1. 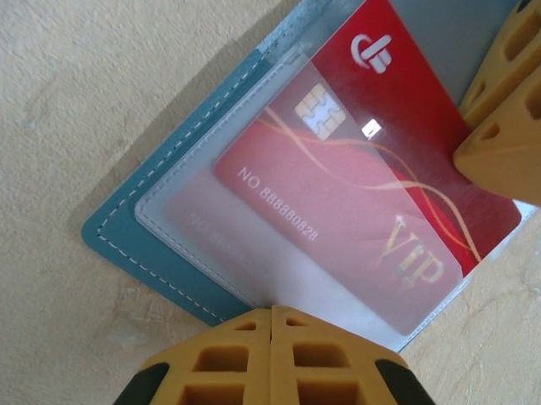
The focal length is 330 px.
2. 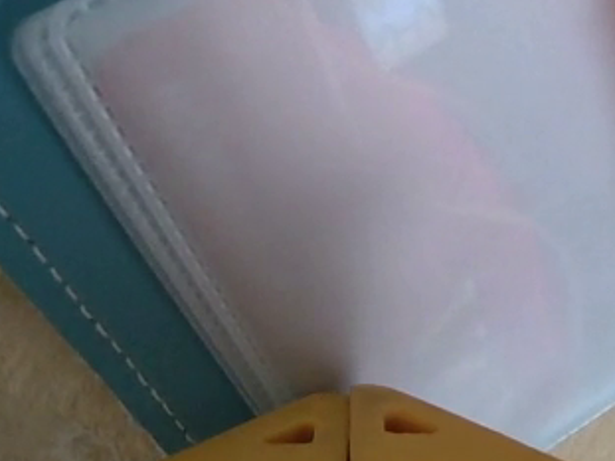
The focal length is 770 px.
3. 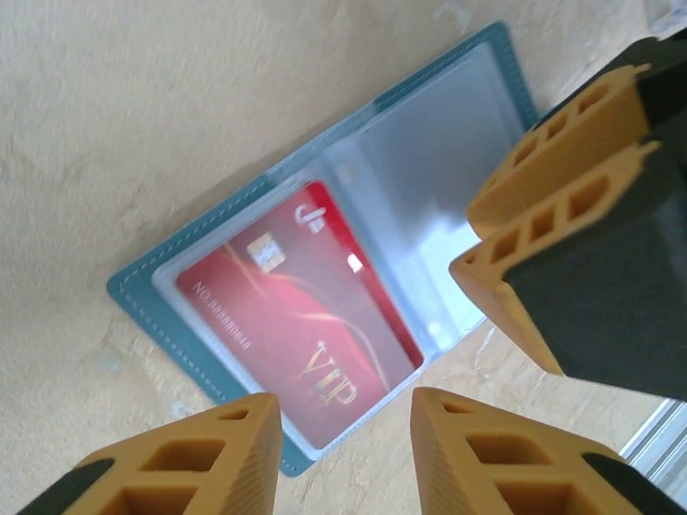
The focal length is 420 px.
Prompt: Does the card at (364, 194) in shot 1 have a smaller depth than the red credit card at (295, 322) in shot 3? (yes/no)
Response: yes

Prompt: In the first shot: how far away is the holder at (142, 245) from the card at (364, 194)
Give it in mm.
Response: ~57 millimeters

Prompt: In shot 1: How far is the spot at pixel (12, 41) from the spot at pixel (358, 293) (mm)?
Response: ~102 millimeters

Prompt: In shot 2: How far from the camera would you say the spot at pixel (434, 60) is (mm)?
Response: ~76 millimeters

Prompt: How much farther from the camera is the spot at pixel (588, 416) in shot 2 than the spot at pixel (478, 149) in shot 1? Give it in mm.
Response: 40 millimeters

